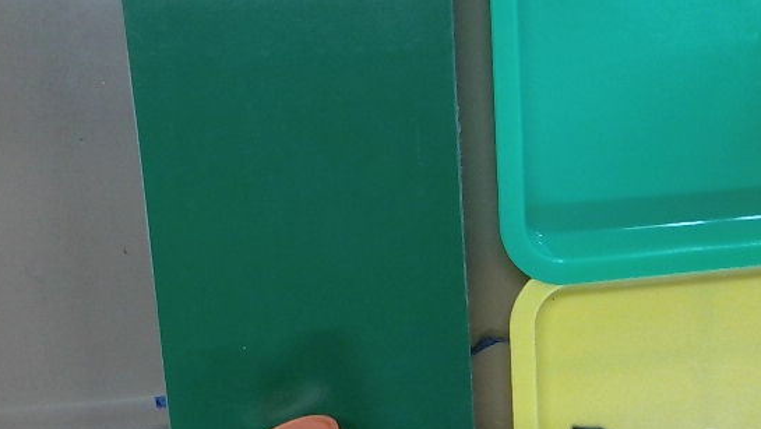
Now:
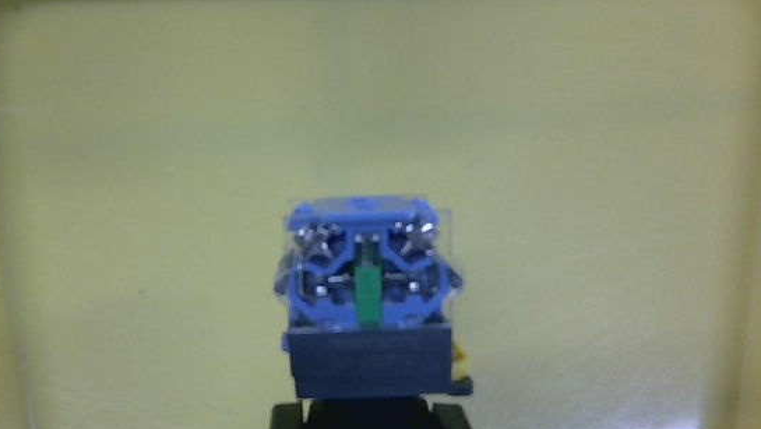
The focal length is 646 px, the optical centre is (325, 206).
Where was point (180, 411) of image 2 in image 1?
out of view
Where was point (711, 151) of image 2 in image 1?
out of view
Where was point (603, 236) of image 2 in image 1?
out of view
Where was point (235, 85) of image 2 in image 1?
[650, 324]
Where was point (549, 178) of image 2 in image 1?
out of view
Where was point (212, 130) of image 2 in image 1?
[637, 347]
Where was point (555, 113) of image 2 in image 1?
out of view
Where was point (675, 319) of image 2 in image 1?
out of view
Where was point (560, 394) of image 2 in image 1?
out of view
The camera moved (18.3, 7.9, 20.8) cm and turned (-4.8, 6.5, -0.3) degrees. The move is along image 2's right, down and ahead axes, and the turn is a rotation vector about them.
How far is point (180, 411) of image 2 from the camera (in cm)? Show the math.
In image 1: out of view, so can't triangulate
Depth ≈ 23.3 cm
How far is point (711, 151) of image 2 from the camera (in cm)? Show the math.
In image 1: out of view, so can't triangulate
Depth ≈ 24.9 cm
